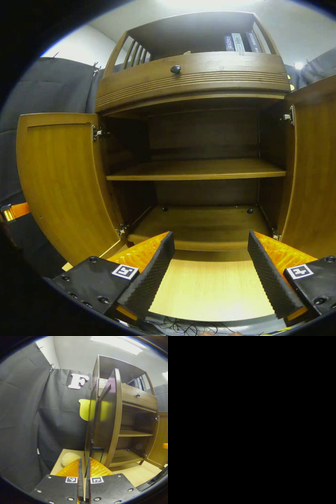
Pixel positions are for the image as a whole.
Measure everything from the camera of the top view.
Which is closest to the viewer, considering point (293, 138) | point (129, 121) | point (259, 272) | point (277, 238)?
point (259, 272)

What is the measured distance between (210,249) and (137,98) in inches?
22.39

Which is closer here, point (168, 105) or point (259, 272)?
point (259, 272)

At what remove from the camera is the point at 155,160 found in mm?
730

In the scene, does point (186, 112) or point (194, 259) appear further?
point (186, 112)

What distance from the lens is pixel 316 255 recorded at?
118mm

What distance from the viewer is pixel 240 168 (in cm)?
36.8

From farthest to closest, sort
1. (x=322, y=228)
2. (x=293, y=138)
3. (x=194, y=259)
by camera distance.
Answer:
(x=194, y=259) > (x=293, y=138) > (x=322, y=228)

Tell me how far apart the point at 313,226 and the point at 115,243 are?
58.1cm

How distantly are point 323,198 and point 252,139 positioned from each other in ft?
1.607

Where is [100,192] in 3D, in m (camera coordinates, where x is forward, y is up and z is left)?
(0.439, -0.083, 0.220)

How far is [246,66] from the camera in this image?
0.244 meters

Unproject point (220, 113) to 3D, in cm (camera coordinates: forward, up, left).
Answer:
(58.8, 27.6, -21.9)

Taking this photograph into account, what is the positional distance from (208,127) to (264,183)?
1.201 ft

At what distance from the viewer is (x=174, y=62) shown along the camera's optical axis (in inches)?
11.96

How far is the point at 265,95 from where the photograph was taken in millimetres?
255

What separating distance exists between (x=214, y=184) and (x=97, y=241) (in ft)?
1.876

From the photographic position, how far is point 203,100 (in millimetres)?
344

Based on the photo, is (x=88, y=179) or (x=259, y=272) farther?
(x=88, y=179)

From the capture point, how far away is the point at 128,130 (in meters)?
0.585

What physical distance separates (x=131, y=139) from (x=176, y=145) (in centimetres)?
21.2

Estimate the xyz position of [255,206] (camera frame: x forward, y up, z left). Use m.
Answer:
(0.612, -0.221, -0.419)

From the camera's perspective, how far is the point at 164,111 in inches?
23.00
